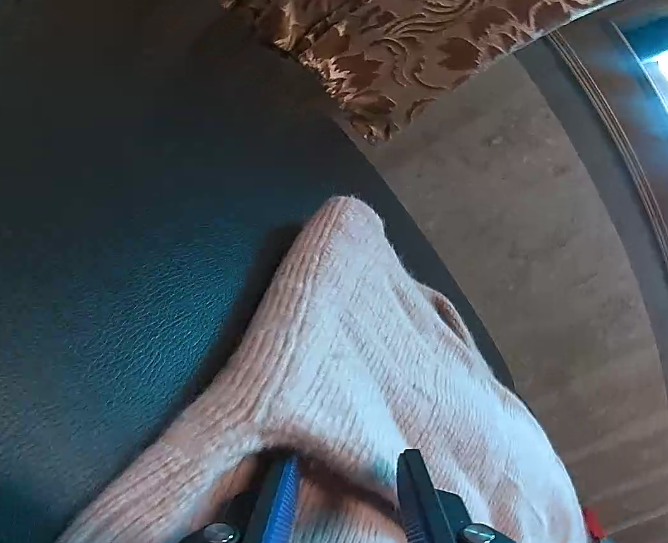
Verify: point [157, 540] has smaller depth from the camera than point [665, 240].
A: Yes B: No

A

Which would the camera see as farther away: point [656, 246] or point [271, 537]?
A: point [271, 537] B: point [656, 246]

B

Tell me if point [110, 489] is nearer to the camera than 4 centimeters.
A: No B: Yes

A

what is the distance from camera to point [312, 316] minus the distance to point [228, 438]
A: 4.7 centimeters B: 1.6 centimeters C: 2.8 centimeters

A

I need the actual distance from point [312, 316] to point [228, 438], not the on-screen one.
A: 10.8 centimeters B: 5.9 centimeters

B

